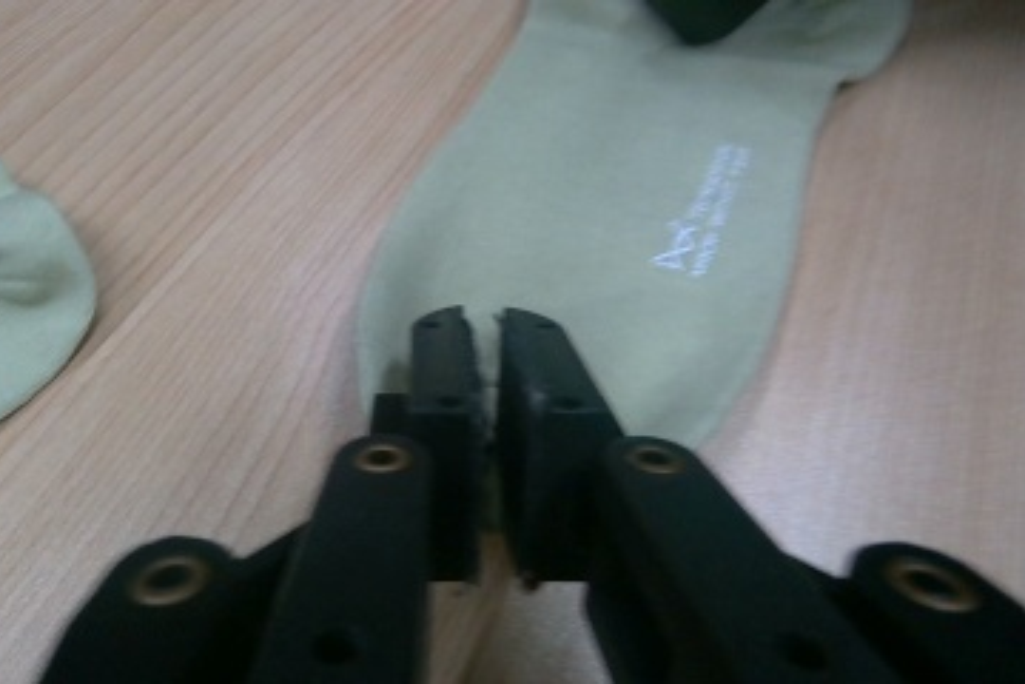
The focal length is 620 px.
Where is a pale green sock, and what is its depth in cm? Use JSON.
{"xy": [602, 206], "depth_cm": 12.6}
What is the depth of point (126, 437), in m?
0.11
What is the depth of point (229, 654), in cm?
5.5
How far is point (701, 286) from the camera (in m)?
0.12
